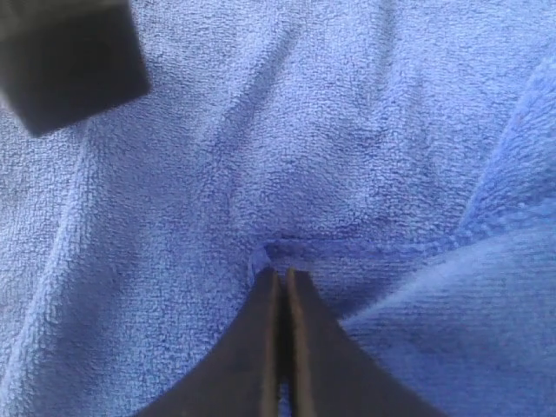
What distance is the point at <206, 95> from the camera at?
0.146 metres
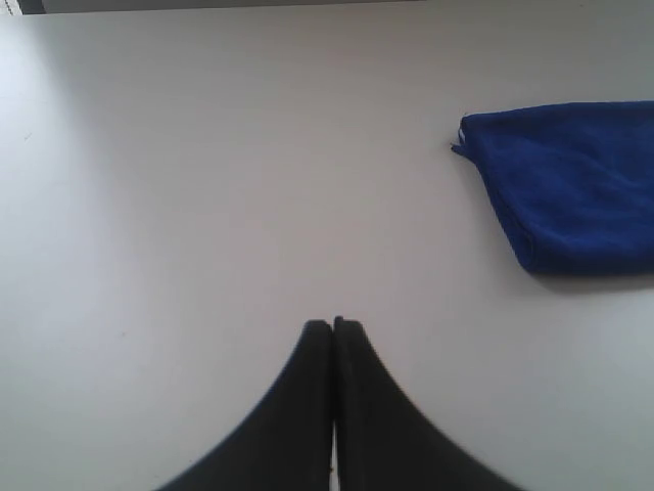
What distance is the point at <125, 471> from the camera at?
0.166 metres
